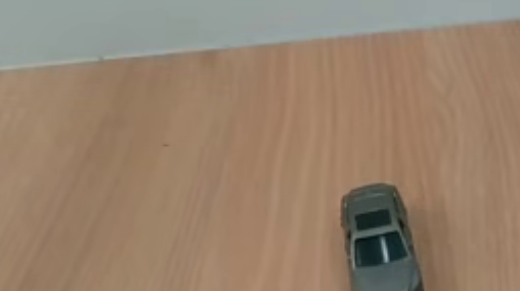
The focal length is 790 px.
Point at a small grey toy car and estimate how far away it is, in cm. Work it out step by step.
Pixel: (386, 277)
Edge pixels: (348, 257), (412, 246)
Apparent size = √((412 - 348)² + (257 - 246)²) = 65 px
Real size ≈ 2.4 cm
Depth = focal length · real size / apparent size = 790 · 2.4 / 65 = 29.2 cm
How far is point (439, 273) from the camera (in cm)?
30.7
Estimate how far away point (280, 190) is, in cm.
36.1
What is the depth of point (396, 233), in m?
0.298
